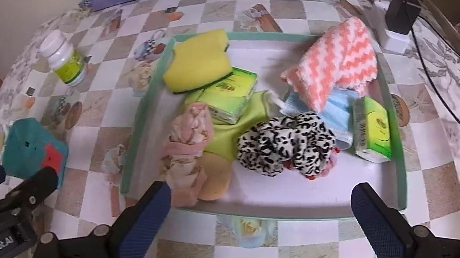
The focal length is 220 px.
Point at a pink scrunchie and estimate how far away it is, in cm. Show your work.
Pixel: (187, 143)
Opposite edges: (163, 150), (202, 156)
Size in pixels = sqrt((202 - 163)^2 + (156 - 150)^2) = 39 px
True size ≈ 3.7 cm
Distance = focal length * true size / size in pixels = 220 * 3.7 / 39 = 20.9 cm
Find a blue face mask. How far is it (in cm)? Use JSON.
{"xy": [335, 110], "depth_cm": 23.4}
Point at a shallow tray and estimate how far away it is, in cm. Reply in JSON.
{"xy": [337, 184], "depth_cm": 21.8}
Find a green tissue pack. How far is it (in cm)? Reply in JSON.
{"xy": [231, 95], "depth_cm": 23.7}
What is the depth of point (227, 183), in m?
0.22
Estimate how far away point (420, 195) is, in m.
0.21
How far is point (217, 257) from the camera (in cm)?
18.5
